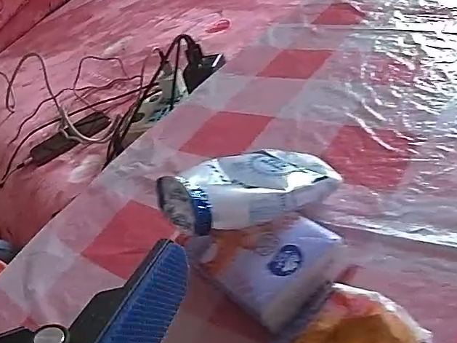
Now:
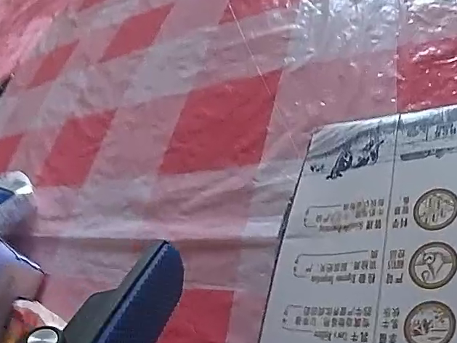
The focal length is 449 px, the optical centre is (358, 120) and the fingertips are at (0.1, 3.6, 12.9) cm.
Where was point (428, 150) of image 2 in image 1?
out of view
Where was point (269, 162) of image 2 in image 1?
out of view
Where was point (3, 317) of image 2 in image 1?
[307, 296]
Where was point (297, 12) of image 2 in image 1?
out of view
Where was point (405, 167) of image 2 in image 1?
out of view
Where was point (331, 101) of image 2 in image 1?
out of view
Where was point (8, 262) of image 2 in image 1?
[334, 243]
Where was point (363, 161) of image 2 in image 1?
out of view
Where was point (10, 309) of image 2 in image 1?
[323, 291]
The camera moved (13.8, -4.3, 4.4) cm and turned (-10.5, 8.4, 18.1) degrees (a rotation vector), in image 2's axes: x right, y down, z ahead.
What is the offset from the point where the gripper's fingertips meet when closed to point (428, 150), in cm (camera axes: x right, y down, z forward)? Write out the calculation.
Match in image 1: out of view, so can't triangulate
Depth by eye ≈ 11.9 cm
Right of the camera = (x − centre x) × depth / focal length = (428 − 358) × 11.9 / 449 = 1.9 cm
Down from the camera = (y − centre y) × depth / focal length = (150 − 120) × 11.9 / 449 = 0.8 cm
From the fingertips = (right, down, depth) − fingertips = (1.9, 0.8, 11.9) − (0.1, 3.6, 12.9) = (1.8, -2.8, -1.0) cm
Between the fingers? no
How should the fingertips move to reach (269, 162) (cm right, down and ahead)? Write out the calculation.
Match in image 1: out of view, so can't triangulate
Depth by eye ≈ 18.1 cm
Right of the camera = (x − centre x) × depth / focal length = (269 − 358) × 18.1 / 449 = -3.6 cm
Down from the camera = (y − centre y) × depth / focal length = (162 − 120) × 18.1 / 449 = 1.7 cm
From the fingertips = (right, down, depth) − fingertips = (-3.6, 1.7, 18.1) − (0.1, 3.6, 12.9) = (-3.7, -1.9, 5.2) cm
Between the fingers? no
